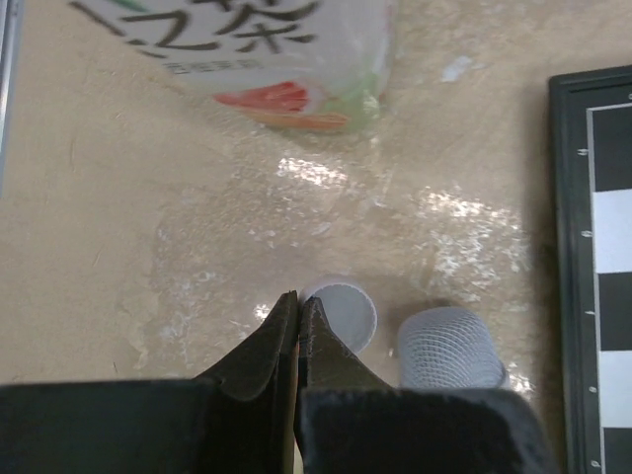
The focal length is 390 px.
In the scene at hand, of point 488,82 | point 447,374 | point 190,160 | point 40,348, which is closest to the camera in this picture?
point 447,374

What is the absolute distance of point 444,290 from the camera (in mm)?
199

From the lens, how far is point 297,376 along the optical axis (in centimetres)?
8.1

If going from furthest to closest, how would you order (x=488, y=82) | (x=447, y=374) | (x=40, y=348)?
(x=40, y=348)
(x=488, y=82)
(x=447, y=374)

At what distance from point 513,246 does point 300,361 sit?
5.82 inches

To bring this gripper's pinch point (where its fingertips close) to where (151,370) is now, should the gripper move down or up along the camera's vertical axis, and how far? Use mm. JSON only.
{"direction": "down", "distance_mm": 54}

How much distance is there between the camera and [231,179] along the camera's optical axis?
0.212 m

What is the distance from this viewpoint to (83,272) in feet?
0.759

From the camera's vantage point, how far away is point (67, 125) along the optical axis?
22.5 centimetres

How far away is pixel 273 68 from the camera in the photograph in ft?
0.311

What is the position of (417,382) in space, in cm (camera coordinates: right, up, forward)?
(4.1, -6.1, 16.5)

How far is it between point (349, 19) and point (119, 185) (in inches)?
7.38

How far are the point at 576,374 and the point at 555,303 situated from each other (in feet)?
0.113

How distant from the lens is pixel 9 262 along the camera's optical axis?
0.784 ft

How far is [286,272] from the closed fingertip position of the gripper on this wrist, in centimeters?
6.5

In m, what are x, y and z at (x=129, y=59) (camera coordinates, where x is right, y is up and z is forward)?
(-0.109, 0.102, 0.215)

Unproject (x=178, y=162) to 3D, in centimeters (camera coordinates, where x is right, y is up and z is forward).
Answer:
(-8.1, 4.4, 21.6)

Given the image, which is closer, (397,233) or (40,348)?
(397,233)

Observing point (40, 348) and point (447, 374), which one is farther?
point (40, 348)

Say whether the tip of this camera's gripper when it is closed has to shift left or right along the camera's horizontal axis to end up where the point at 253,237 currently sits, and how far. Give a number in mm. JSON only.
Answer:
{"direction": "left", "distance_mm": 30}

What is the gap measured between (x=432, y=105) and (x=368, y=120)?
3.2 centimetres

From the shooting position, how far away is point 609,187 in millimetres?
164

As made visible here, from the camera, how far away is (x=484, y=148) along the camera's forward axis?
0.190 m

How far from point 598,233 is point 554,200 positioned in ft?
0.075

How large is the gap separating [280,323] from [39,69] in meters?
0.230

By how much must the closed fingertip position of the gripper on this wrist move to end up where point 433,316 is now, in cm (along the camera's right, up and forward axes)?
(5.8, -1.0, 2.5)
